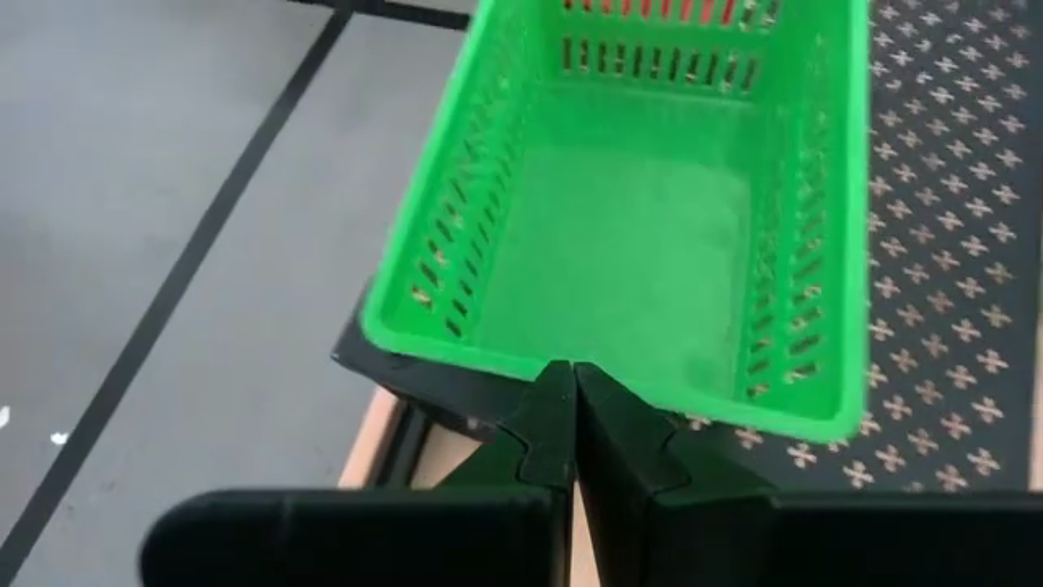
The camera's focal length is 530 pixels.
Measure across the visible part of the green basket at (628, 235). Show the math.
True size ≈ 11.4 cm
Edges: (399, 218), (865, 221)
Size in pixels = √((865 − 399)² + (221 − 218)²) = 466 px
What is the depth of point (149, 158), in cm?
152.1
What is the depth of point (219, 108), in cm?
156.7
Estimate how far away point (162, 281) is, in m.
1.359
